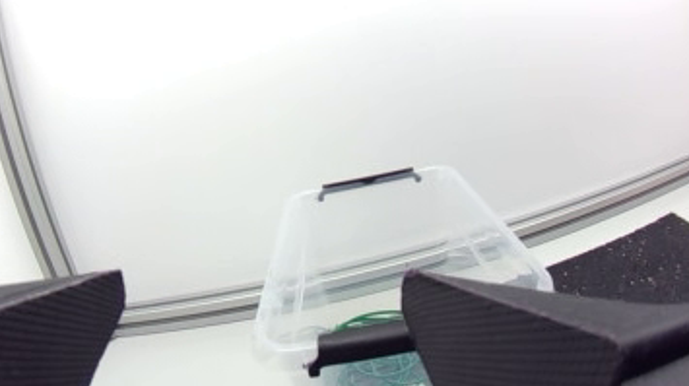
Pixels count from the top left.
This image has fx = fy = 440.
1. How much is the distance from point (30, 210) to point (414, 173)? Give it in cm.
52.9 cm
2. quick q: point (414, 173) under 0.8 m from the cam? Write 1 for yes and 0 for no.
1
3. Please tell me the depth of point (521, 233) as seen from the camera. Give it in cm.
64.1 cm
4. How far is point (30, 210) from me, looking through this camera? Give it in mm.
514 mm
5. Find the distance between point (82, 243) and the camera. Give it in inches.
22.9 in
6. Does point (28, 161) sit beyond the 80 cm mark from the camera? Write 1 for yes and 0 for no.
0
